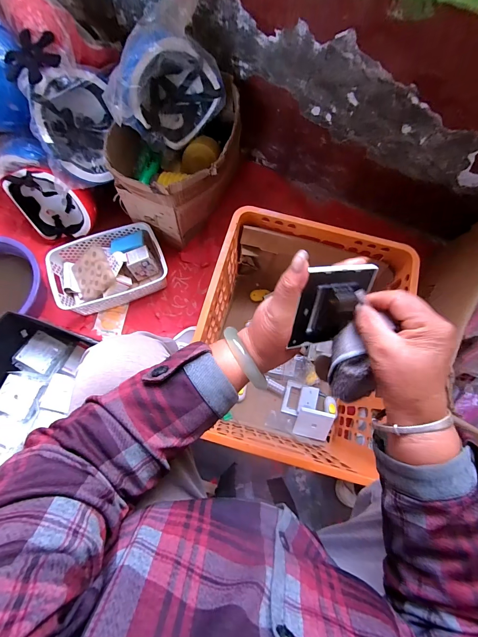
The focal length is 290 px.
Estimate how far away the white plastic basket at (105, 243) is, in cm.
82.5
